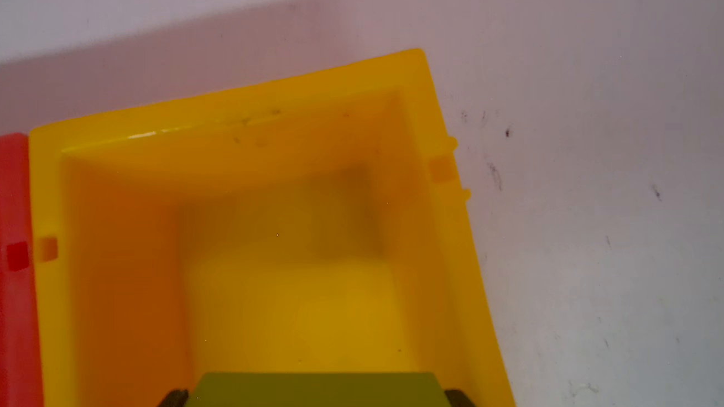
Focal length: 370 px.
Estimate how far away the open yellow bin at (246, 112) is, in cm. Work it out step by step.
Physical size ≈ 12.0 cm
Edge pixels: (38, 307), (478, 259)
Size in pixels = √((478 − 38)² + (307 − 259)²) = 443 px
Depth = focal length × physical size / size in pixels = 370 × 12.0 / 443 = 10.0 cm
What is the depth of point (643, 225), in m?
0.174
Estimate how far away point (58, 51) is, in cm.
20.6
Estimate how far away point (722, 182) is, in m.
0.175
